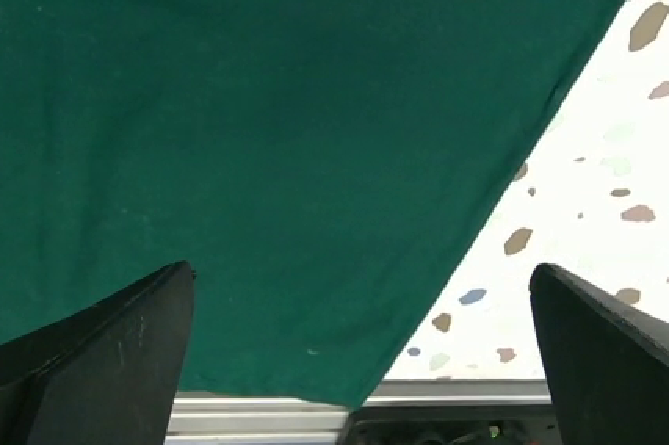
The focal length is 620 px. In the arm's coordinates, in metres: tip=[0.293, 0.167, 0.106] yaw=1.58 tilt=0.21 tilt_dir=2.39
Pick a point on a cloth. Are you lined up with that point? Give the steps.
Cloth: pixel (257, 49)
Where the gripper would land: (325, 76)
Offset right in the picture ≈ -0.022 m
Offset up in the picture ≈ 0.012 m
Picture right, in the arm's axes = (cos(yaw), sin(yaw)) = (cos(1.58), sin(1.58)) = (-0.009, 1.000)
Picture up, in the arm's axes = (-sin(yaw), cos(yaw)) = (-1.000, -0.009)
Move = offset right * picture right + offset up * picture up = -0.022 * (-0.009, 1.000) + 0.012 * (-1.000, -0.009) = (-0.012, -0.022) m
Target = tip + move = (0.293, 0.167) + (-0.012, -0.022) = (0.281, 0.145) m
Length of the move = sqrt((-0.012)^2 + (-0.022)^2) = 0.025 m
Lined up (within 0.02 m)? 0.025 >= 0.02, so no
